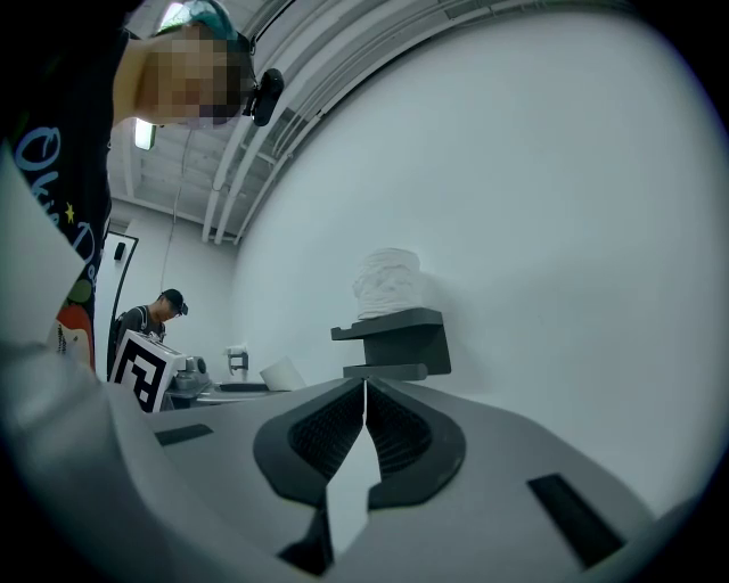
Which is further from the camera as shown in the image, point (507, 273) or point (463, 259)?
point (463, 259)

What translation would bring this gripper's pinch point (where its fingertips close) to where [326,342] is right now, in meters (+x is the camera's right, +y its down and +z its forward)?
(-0.098, 0.087, 0.336)

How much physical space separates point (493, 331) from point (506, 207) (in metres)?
0.199

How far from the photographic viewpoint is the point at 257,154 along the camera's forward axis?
43.46 inches

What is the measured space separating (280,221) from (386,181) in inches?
31.38

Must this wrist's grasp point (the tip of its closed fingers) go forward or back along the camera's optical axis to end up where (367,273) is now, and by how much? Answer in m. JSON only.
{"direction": "forward", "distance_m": 0.144}

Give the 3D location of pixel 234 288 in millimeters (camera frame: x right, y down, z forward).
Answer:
(-1566, -15, 1762)

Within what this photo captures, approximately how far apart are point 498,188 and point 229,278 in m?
2.614

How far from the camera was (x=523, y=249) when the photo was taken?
0.197 meters

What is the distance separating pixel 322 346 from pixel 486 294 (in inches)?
15.74

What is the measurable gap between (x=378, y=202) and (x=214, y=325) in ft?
7.239

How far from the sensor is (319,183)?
0.695 metres

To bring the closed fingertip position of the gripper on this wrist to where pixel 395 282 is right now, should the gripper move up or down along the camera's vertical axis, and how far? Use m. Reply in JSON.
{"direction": "up", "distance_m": 0.063}

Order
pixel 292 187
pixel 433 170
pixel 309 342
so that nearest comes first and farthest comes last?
pixel 433 170, pixel 309 342, pixel 292 187

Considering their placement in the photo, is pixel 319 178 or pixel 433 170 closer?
pixel 433 170

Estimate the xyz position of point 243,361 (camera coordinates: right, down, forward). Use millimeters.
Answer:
(-767, 450, 902)

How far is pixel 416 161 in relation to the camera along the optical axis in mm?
357

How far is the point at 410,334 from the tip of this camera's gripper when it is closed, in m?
0.205

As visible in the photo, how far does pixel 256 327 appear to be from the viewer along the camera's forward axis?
88.3 cm

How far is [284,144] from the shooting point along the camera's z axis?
1121 millimetres

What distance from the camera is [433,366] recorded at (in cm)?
25.5

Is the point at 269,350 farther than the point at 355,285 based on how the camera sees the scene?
Yes

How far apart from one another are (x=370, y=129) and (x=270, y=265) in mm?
825

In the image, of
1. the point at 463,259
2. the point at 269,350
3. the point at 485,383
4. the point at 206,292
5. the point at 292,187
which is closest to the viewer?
the point at 485,383

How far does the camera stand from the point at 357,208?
1.542ft

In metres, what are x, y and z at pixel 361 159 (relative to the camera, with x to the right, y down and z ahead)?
(-0.014, -0.454, 0.518)

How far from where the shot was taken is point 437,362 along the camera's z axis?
9.92 inches
